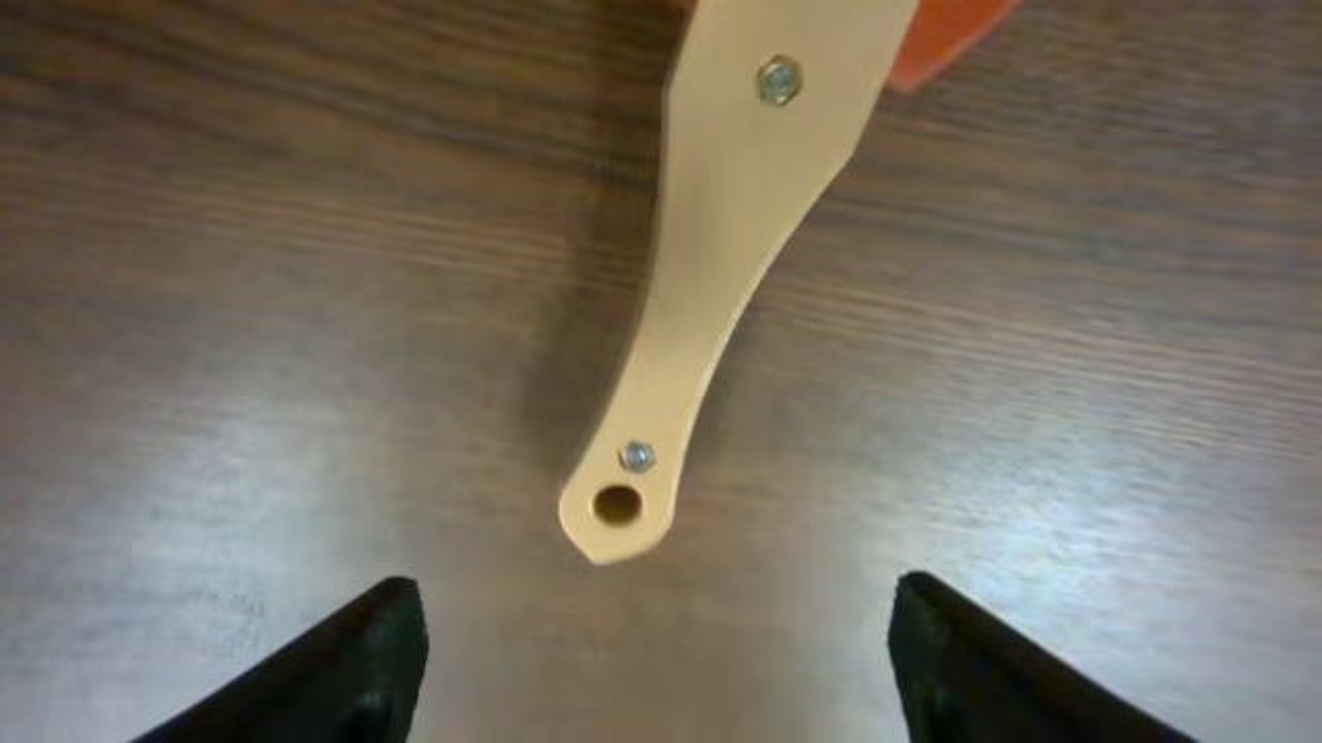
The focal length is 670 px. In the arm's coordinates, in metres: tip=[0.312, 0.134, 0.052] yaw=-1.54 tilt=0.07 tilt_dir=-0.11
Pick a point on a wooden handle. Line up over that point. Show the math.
Wooden handle: pixel (777, 75)
Spot straight below the gripper: (656, 450)
Offset right in the image ≈ 0.019 m
Offset up in the image ≈ 0.071 m
Image right, in the arm's axes = (cos(yaw), sin(yaw)) = (cos(-1.54), sin(-1.54)) = (0.031, -1.000)
Image up, in the arm's axes = (-sin(yaw), cos(yaw)) = (1.000, 0.031)
Move = offset right × image right + offset up × image up = 0.019 × (0.031, -1.000) + 0.071 × (1.000, 0.031) = (0.072, -0.017) m
Goal = tip + move = (0.312, 0.134) + (0.072, -0.017) = (0.384, 0.117) m
Length of the move = √(0.072² + (-0.017)²) = 0.074 m
Lined up before moving (within 0.02 m)? 0.074 ≥ 0.02, so no
